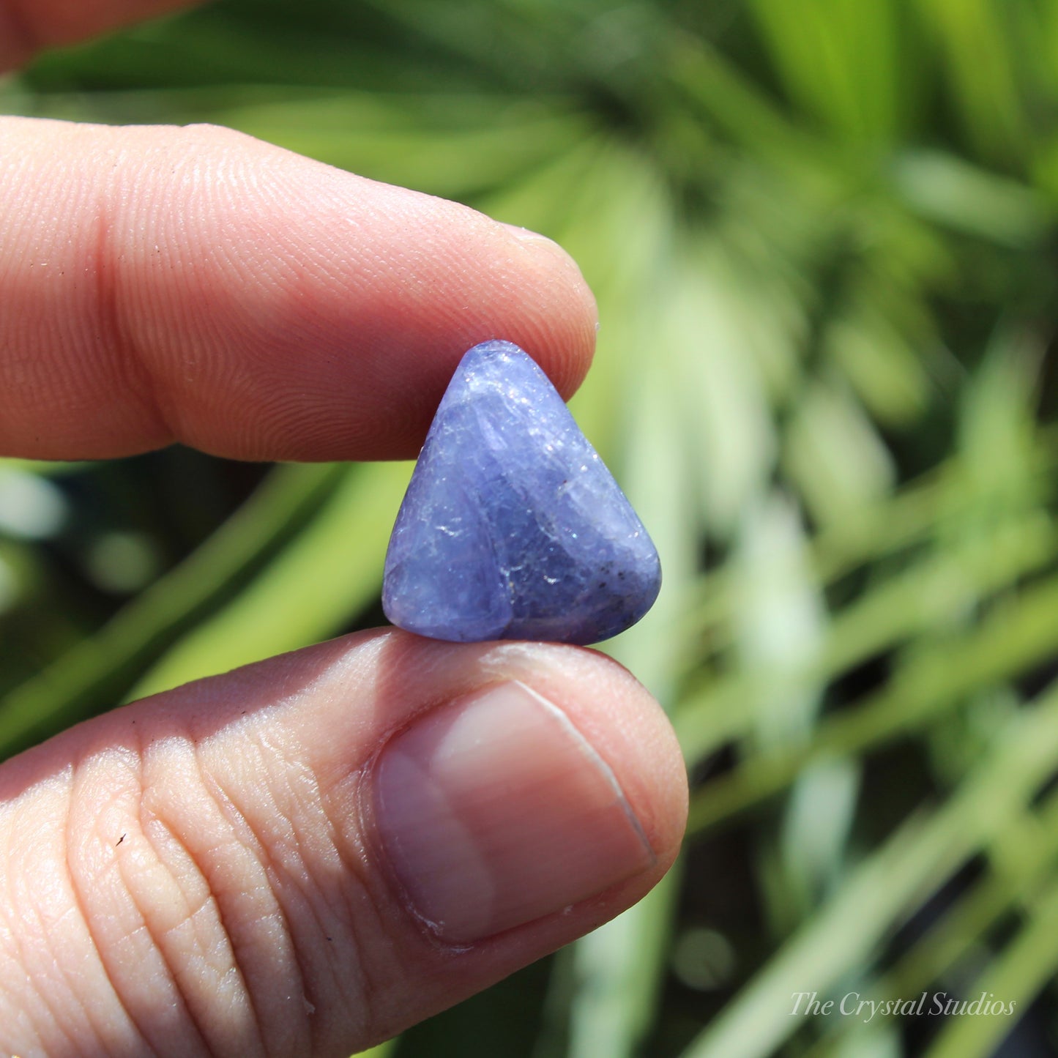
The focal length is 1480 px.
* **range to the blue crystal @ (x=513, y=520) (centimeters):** 8
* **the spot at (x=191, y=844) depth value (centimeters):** 8
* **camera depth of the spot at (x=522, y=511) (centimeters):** 8
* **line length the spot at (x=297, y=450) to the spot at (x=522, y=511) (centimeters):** 2
